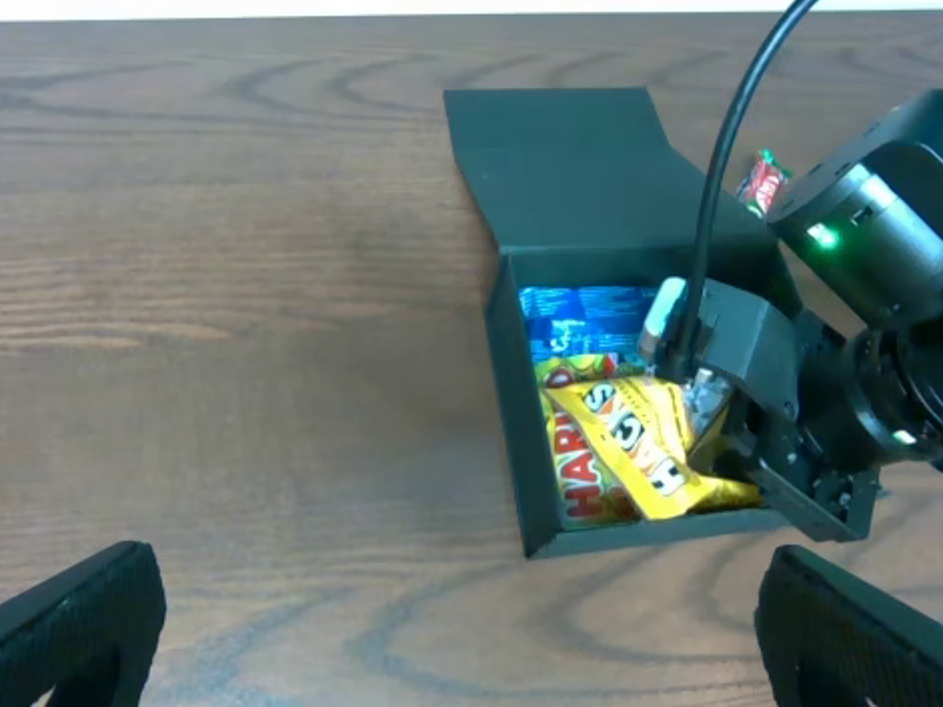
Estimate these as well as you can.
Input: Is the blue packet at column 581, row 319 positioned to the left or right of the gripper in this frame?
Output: right
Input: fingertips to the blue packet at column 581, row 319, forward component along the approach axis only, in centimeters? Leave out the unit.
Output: 35.2
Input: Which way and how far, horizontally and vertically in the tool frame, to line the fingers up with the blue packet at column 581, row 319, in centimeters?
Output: 8.9 to the right, 11.3 down
